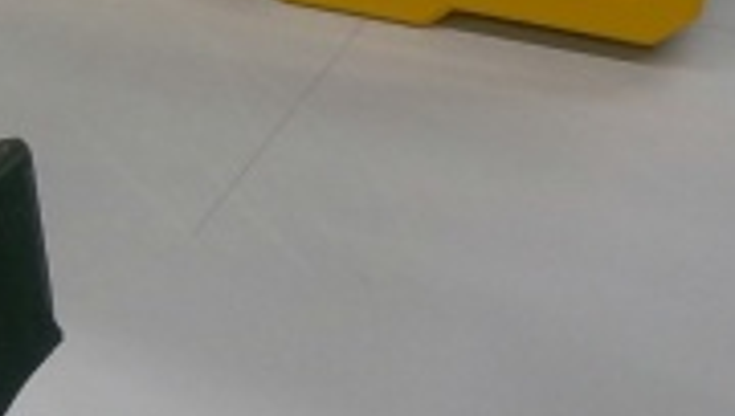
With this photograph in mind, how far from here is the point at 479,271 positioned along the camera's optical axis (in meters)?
0.196

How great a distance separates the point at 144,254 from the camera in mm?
202

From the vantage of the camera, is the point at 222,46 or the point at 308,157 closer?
the point at 308,157

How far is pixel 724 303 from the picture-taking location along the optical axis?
7.37 inches

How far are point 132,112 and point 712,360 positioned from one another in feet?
0.518

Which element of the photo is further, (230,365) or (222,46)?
(222,46)

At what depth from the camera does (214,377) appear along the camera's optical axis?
0.583 feet

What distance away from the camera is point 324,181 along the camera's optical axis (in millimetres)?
219

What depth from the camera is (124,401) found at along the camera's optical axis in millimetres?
174

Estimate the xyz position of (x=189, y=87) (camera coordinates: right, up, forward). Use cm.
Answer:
(-4.9, 3.4, 25.0)

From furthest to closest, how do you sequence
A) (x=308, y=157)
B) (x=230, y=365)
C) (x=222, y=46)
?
1. (x=222, y=46)
2. (x=308, y=157)
3. (x=230, y=365)

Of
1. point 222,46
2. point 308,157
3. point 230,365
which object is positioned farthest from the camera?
point 222,46

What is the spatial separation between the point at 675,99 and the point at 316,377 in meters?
0.129

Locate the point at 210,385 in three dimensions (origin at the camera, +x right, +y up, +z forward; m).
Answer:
(-0.030, -0.034, 0.176)

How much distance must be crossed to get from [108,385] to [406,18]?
14.4cm

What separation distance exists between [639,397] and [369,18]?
149mm

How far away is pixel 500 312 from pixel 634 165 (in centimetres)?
6.0

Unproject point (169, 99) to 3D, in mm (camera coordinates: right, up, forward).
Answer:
(-54, 30, 246)

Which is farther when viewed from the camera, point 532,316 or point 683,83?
point 683,83

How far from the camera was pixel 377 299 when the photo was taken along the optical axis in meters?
0.191

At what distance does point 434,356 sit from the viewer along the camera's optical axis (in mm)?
180

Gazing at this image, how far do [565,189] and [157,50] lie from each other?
129mm

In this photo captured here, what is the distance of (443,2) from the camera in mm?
258
